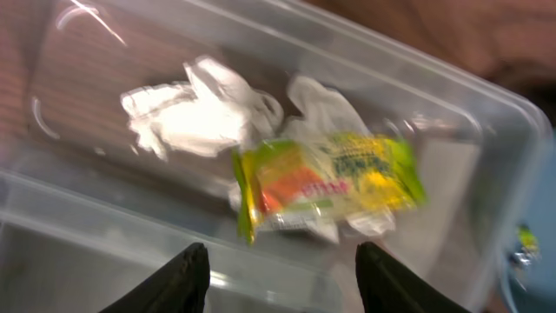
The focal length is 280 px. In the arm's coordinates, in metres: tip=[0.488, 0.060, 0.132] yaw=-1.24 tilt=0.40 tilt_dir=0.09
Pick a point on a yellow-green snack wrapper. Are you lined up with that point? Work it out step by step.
Yellow-green snack wrapper: at (326, 182)
Going straight down, the gripper lands at: (266, 205)
Offset right in the image ≈ 0.039 m
Offset up in the image ≈ 0.011 m
Image right, in the arm's axes = (cos(yaw), sin(yaw)) = (cos(-1.24), sin(-1.24)) = (0.325, -0.946)
Image up, in the arm's axes = (-sin(yaw), cos(yaw)) = (0.946, 0.325)
Move = offset right * image right + offset up * image up = 0.039 * (0.325, -0.946) + 0.011 * (0.946, 0.325) = (0.023, -0.033) m
Target = tip + move = (0.488, 0.060) + (0.023, -0.033) = (0.511, 0.027) m
Length of the move = sqrt(0.023^2 + (-0.033)^2) = 0.040 m
Lined up (within 0.02 m)? 0.040 >= 0.02, so no
